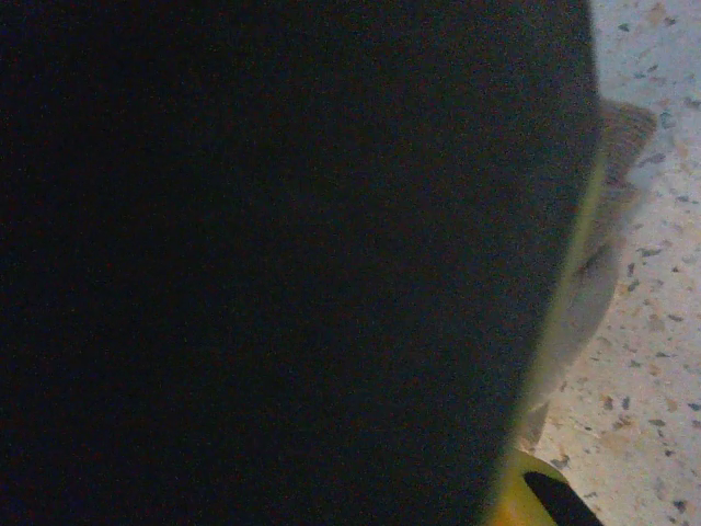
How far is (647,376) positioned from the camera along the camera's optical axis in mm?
85

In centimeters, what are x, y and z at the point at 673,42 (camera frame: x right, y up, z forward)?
(7.2, 5.0, 9.5)

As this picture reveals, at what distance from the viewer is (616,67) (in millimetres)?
100

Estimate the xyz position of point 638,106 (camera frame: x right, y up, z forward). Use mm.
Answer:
(65, 37, 96)

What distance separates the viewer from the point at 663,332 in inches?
3.37

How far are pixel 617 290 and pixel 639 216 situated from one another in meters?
0.02

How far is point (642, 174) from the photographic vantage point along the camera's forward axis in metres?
0.09

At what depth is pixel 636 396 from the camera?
0.281ft

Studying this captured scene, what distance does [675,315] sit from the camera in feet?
0.28

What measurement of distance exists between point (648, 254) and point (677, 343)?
0.061ft

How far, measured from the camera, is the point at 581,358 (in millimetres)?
92

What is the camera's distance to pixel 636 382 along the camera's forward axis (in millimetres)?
86

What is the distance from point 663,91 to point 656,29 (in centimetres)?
1.6

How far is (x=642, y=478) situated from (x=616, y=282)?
39mm

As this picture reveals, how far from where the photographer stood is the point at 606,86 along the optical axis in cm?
10.1

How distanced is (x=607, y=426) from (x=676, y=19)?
0.299 feet

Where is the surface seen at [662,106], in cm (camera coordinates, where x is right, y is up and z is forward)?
(6.8, 3.5, 9.4)
